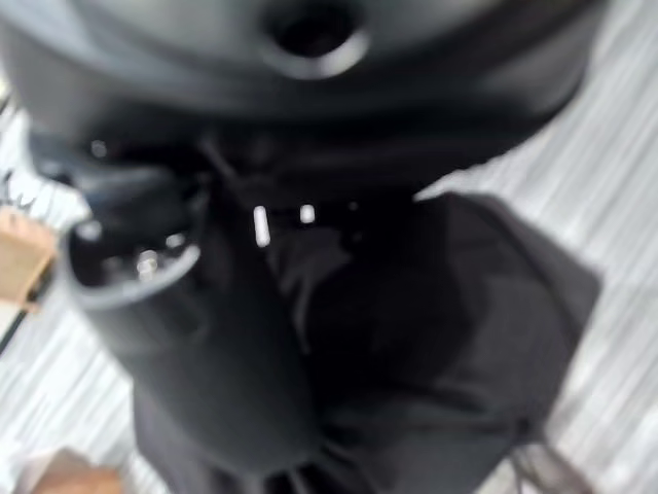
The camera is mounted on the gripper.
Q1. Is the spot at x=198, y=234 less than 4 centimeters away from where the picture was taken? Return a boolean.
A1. false

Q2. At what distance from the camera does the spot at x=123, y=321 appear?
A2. 7.0 centimeters

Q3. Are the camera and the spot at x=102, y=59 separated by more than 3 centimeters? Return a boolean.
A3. true

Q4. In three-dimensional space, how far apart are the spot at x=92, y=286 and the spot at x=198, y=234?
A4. 2.7 centimeters

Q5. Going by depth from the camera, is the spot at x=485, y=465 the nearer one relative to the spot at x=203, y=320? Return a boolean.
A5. false

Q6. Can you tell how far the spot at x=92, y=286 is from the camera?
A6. 7.0 centimeters

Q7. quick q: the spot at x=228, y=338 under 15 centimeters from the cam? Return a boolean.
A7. true

